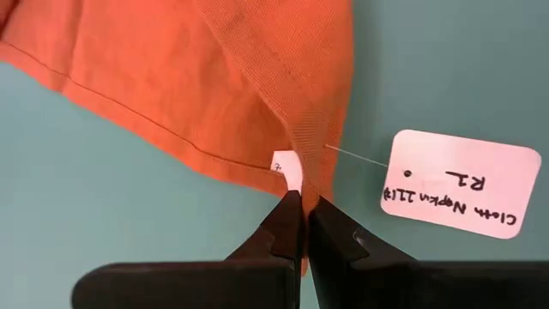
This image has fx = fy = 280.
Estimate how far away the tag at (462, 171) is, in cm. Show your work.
Real span: about 3.5 cm
Opposite edges: (451, 226), (469, 139)
Span in pixels = sqrt((469 - 451)^2 + (226 - 139)^2) = 89 px
Depth = focal length * real span / span in pixels = 280 * 3.5 / 89 = 11.0 cm
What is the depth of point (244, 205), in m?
0.146
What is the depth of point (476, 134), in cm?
10.9
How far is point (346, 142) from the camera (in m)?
0.128
